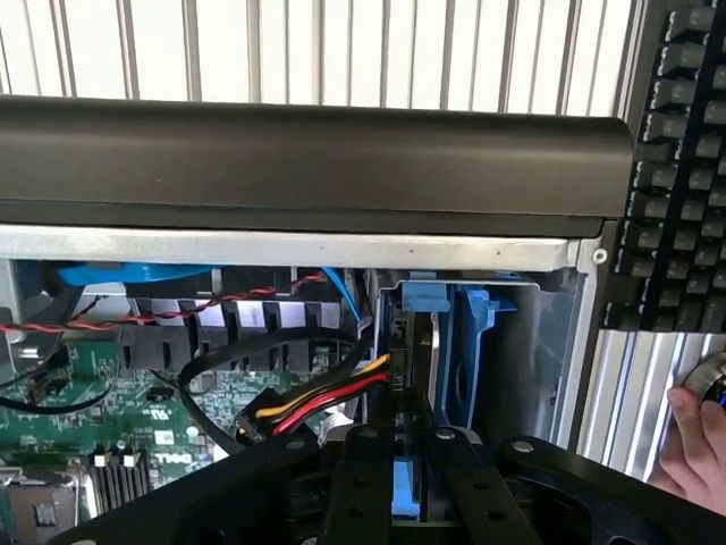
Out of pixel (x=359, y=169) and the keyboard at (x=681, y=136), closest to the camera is pixel (x=359, y=169).
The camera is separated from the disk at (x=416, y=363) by 6.8 in.
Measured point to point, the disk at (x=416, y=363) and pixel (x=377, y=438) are 2.8 in apart.
